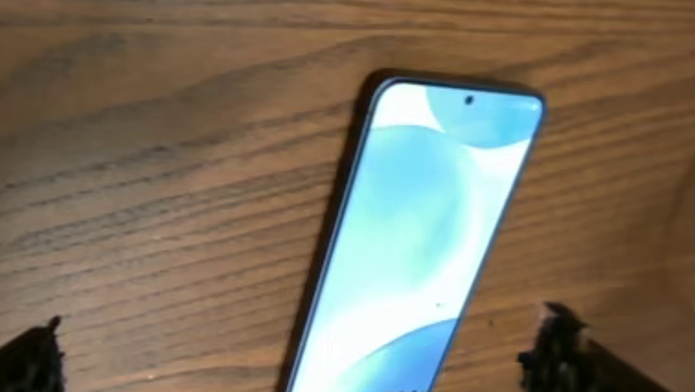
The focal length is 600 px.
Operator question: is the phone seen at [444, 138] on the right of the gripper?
yes

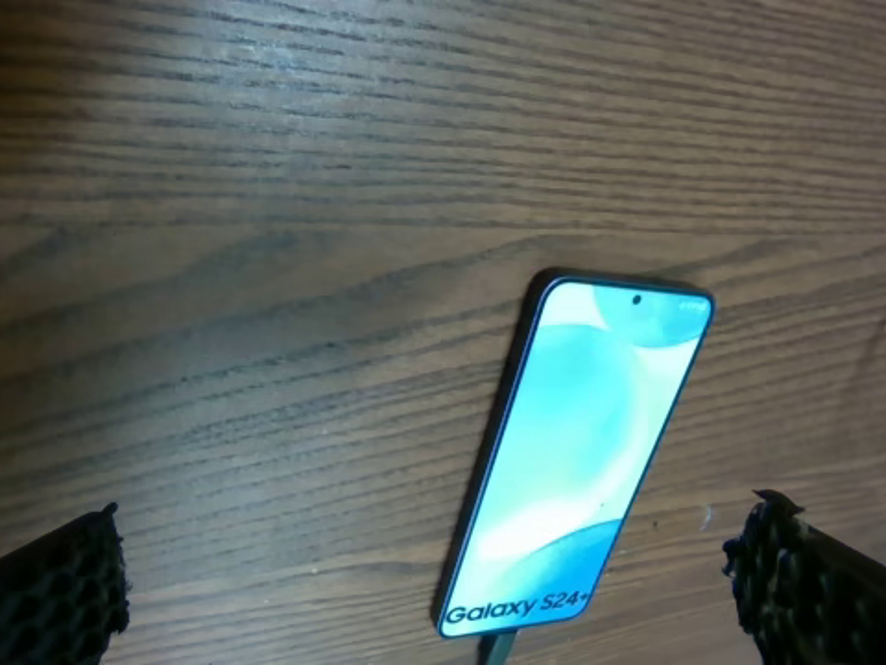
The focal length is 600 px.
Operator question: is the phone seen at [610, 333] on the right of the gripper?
yes

